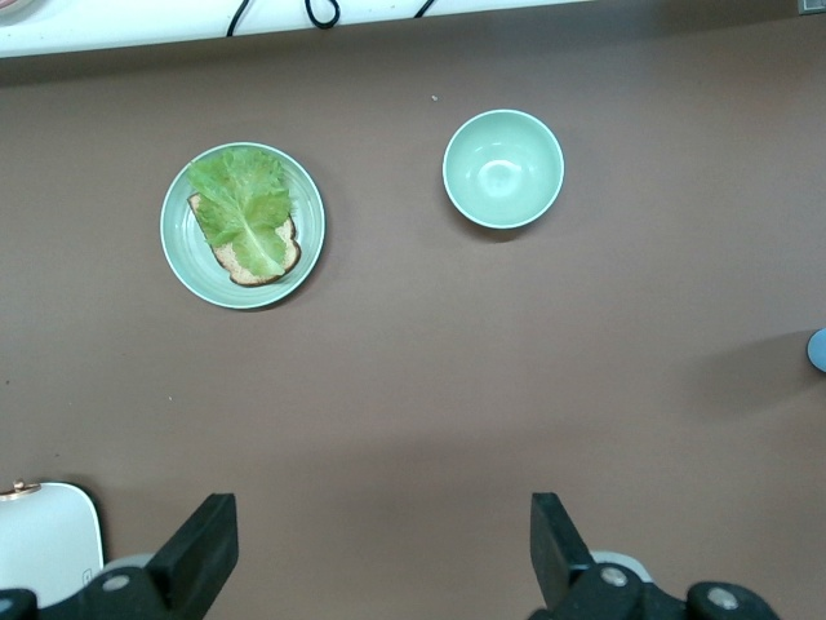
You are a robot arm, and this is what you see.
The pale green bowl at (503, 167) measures 13.5 centimeters across.
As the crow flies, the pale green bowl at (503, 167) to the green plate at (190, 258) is 39.6 centimeters.
